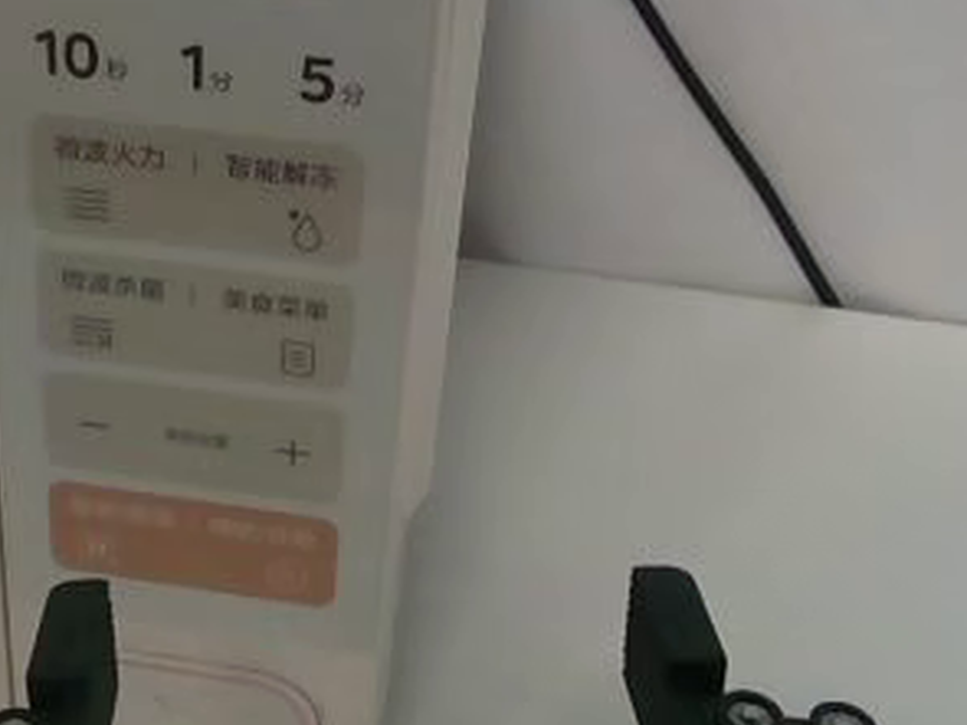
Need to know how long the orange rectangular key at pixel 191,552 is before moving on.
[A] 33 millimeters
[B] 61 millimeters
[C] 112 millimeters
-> B
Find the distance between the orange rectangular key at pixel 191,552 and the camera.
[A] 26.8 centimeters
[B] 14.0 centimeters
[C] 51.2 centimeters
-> A
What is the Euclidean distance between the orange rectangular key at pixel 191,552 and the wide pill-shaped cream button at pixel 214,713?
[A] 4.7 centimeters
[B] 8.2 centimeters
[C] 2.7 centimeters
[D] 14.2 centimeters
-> A
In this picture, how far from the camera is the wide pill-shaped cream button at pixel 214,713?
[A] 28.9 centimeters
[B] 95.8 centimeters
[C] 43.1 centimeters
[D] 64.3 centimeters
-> A
